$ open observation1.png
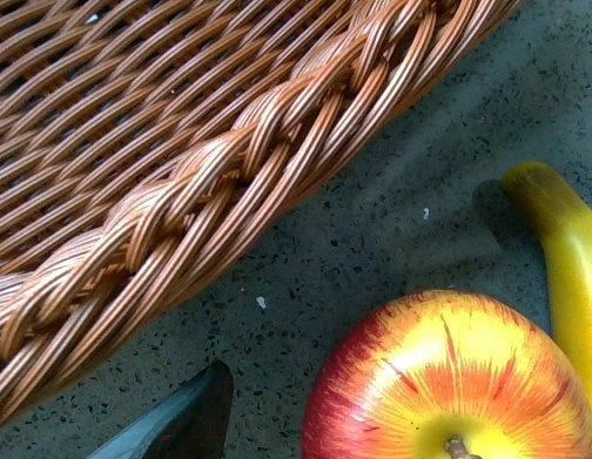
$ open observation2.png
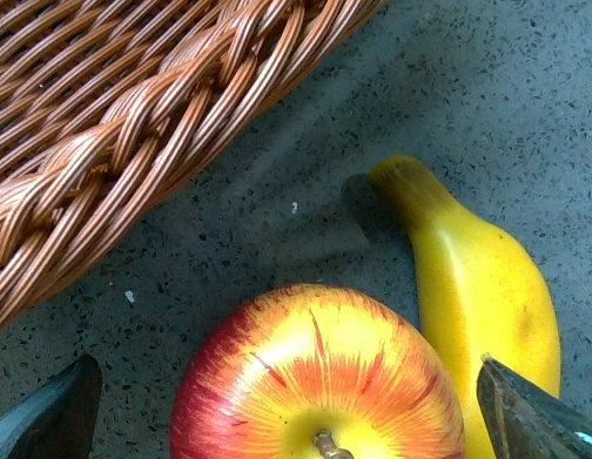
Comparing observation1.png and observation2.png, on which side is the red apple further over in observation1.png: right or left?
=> right
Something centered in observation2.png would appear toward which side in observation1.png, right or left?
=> right
